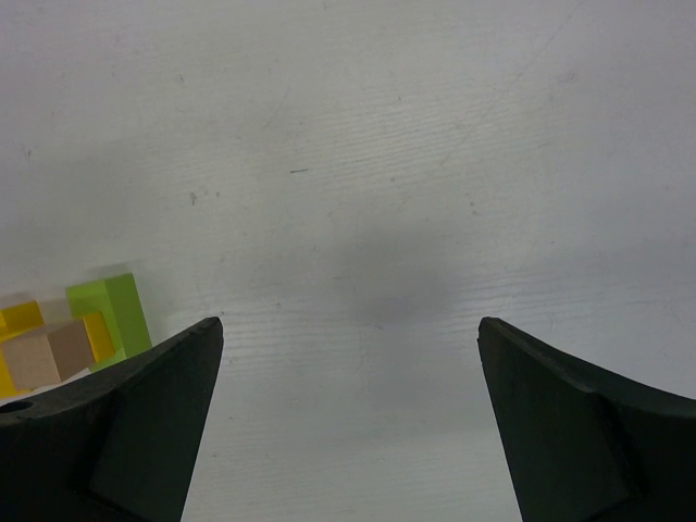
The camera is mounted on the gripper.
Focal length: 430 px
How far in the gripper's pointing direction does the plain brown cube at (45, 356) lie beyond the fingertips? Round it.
1 cm or so.
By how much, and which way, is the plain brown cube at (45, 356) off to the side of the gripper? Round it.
Roughly 14 cm left for the plain brown cube at (45, 356).
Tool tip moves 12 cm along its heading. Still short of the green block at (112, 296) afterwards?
no
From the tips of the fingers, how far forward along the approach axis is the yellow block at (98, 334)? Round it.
About 3 cm.
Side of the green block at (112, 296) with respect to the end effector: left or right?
Left for the green block at (112, 296).
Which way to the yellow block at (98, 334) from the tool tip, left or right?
Confirmed: left.
